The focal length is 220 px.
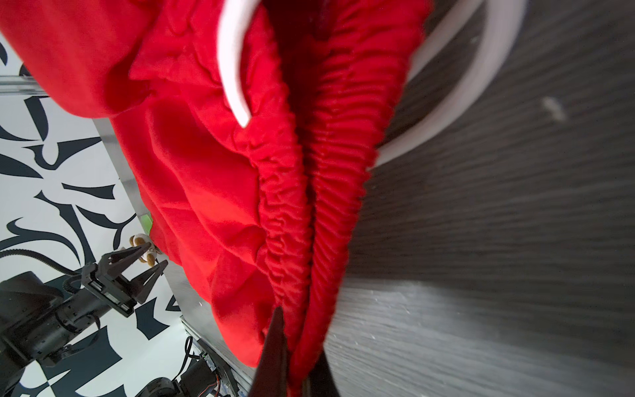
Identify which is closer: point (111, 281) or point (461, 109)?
point (461, 109)

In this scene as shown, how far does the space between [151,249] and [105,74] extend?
0.489 m

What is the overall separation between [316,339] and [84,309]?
0.493 m

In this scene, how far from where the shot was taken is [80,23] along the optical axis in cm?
9.9

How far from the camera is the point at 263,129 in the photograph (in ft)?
0.251

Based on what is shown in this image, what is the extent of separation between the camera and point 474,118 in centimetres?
6.0

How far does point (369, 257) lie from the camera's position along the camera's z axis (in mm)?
103

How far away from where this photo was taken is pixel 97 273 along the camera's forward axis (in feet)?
1.247

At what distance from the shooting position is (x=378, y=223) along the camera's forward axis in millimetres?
94

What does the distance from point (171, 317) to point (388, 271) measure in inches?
32.67

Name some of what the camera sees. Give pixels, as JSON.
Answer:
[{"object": "white drawstring", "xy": [233, 68]}]

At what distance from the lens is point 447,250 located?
7.8 centimetres

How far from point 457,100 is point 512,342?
0.246ft

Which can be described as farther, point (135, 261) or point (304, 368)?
point (135, 261)

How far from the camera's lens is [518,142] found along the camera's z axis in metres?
0.056

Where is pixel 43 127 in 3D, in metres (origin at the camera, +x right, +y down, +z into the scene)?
(-0.716, -0.189, 0.610)

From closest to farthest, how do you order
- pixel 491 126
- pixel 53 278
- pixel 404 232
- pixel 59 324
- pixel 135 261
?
pixel 491 126
pixel 404 232
pixel 59 324
pixel 135 261
pixel 53 278

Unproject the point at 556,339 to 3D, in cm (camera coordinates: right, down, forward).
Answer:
(7.3, 3.8, 6.5)
